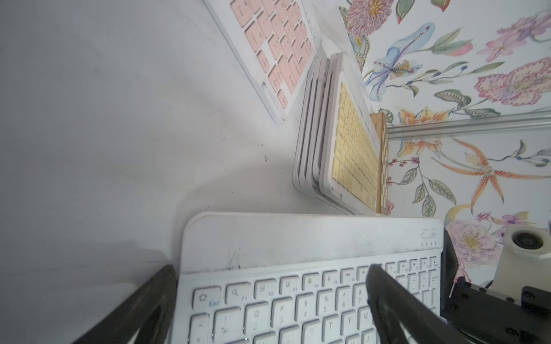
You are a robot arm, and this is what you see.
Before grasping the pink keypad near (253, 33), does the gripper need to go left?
yes

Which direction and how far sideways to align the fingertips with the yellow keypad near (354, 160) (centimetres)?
right by 10 centimetres

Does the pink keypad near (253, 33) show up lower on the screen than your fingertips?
no

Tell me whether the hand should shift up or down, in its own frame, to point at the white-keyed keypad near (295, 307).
down

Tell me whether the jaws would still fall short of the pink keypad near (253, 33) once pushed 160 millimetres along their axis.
no

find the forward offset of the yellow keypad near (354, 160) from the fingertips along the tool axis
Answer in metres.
roughly 0.15 metres

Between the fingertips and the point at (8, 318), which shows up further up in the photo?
the fingertips

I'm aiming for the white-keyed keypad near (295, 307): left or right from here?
right

